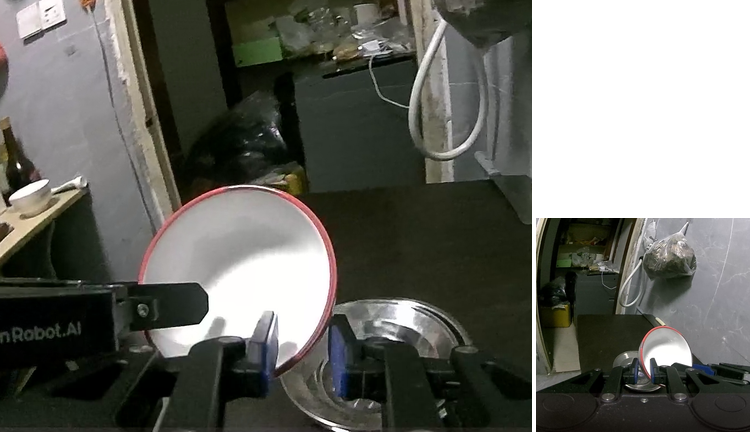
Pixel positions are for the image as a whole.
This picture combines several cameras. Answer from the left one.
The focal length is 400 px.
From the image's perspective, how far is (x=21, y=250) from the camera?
1.044 meters

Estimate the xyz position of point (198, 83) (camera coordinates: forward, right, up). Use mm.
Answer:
(2003, -355, 680)

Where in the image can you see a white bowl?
(32, 194)

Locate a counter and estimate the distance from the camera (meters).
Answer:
(37, 222), 0.920 meters

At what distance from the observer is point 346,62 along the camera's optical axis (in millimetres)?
1350

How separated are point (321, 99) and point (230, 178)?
31.35 inches

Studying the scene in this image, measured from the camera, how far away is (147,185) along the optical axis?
1.074m

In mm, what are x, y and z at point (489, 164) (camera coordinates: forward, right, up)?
(676, 416, 100)

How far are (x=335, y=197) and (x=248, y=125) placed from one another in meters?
1.329

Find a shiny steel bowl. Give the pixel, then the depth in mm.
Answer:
[407, 326], 364 mm

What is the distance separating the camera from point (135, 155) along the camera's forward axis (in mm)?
1040

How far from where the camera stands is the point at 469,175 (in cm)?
88.6

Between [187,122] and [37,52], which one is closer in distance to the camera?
[37,52]

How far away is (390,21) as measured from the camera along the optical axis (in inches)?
55.27

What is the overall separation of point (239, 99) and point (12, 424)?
2215 mm

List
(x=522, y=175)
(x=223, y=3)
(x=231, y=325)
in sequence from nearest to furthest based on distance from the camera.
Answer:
1. (x=231, y=325)
2. (x=522, y=175)
3. (x=223, y=3)

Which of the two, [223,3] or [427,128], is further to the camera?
[223,3]

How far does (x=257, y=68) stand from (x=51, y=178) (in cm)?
131.5

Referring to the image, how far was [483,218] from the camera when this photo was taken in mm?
543

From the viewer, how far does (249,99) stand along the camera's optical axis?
2.008 metres

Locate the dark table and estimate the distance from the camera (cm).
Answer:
[489,255], 46.2 cm
